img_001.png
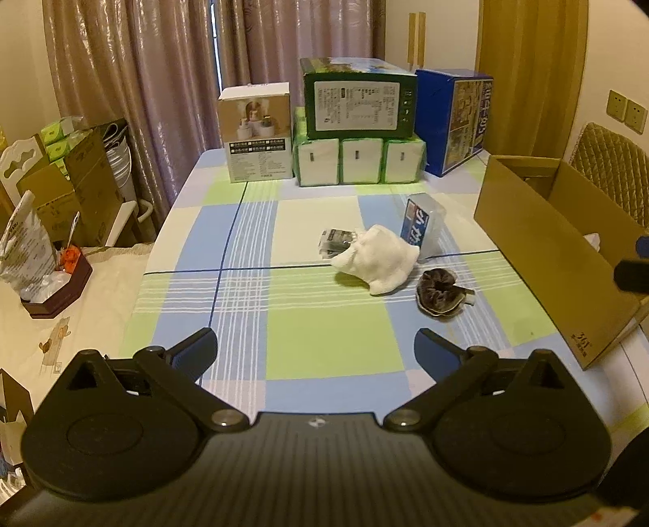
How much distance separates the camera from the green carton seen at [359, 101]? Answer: The green carton seen at [359, 101] appears at a camera distance of 48.2 centimetres.
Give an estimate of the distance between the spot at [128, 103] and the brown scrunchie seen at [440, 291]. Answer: The actual distance between the spot at [128, 103] and the brown scrunchie seen at [440, 291] is close to 164.7 centimetres.
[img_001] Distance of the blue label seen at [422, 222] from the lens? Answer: The range from the camera to the blue label seen at [422, 222] is 39.4 centimetres.
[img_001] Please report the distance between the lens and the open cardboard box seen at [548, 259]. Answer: The camera depth at the open cardboard box seen at [548, 259] is 32.8 centimetres.
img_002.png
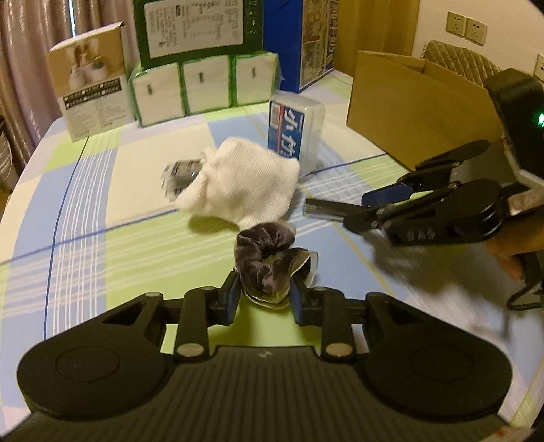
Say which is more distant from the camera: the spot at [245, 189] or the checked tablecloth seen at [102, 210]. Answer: Measured from the camera, the farther of the spot at [245, 189] and the checked tablecloth seen at [102, 210] is the checked tablecloth seen at [102, 210].
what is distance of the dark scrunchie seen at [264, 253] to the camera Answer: Along the camera's viewing axis, the dark scrunchie seen at [264, 253] is 15.8 centimetres out.
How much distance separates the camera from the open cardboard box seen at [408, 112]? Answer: The depth of the open cardboard box seen at [408, 112] is 26.7 centimetres.
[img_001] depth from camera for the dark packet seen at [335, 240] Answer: Seen from the camera, the dark packet seen at [335, 240] lies at a depth of 43.2 centimetres.
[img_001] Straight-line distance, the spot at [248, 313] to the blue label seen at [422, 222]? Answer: The real-world distance between the spot at [248, 313] and the blue label seen at [422, 222] is approximately 25.8 centimetres.
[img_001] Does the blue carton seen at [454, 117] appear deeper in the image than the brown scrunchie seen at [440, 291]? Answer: Yes.
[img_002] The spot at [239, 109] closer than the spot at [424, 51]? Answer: Yes.
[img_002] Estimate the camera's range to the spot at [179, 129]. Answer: From the lens, the spot at [179, 129] is about 36.6 centimetres away.
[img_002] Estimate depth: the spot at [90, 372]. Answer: The spot at [90, 372] is at a depth of 4.2 centimetres.
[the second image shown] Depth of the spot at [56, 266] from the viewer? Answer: From where the picture was taken, the spot at [56, 266] is about 19.0 centimetres away.
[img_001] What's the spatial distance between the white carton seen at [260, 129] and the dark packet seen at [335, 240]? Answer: Measured in 3D, the distance from the white carton seen at [260, 129] to the dark packet seen at [335, 240] is 27.7 centimetres.
